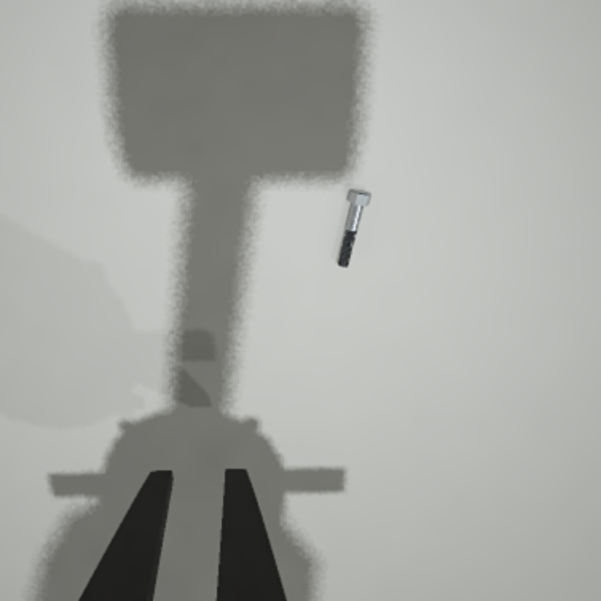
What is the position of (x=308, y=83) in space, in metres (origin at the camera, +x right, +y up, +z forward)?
(0.001, 0.050, 0.117)

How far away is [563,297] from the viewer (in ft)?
0.478

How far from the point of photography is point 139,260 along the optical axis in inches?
5.18

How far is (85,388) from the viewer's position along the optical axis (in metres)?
0.147

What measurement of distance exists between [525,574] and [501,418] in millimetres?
72

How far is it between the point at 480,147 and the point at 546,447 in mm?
98

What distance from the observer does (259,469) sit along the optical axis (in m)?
0.164

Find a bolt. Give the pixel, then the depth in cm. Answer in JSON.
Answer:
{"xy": [353, 223], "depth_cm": 12.8}

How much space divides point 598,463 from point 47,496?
179 millimetres

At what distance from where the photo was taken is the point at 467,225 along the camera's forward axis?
0.442 feet

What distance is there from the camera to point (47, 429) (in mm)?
152

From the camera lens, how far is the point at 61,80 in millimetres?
112

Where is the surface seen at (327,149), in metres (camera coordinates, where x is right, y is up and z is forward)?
(0.006, 0.037, 0.124)

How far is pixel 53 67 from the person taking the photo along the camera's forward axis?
11.1 centimetres
